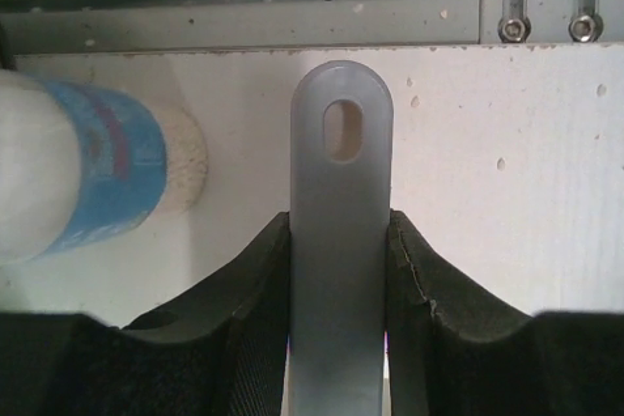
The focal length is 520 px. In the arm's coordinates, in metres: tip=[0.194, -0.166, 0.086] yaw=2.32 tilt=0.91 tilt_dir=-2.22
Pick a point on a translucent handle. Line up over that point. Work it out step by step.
Translucent handle: at (342, 164)
Going straight down, the gripper lands at: (365, 211)
Gap right in the image ~ 0.012 m, ignoring height (the point only appears left of the landing spot because of the viewpoint)
Gap up in the image ~ 0.019 m
Image right, in the arm's axes = (cos(yaw), sin(yaw)) = (cos(2.32), sin(2.32)) = (-0.681, 0.732)
Image up, in the arm's axes = (-sin(yaw), cos(yaw)) = (-0.732, -0.681)
Move = gap right * image right + gap up * image up = 0.012 * (-0.681, 0.732) + 0.019 * (-0.732, -0.681) = (-0.022, -0.004) m
Target = tip + move = (0.194, -0.166) + (-0.022, -0.004) = (0.172, -0.170) m
Distance to move = sqrt((-0.022)**2 + (-0.004)**2) = 0.022 m
Lined up to begin with (within 0.02 m)? 0.022 >= 0.02, so no
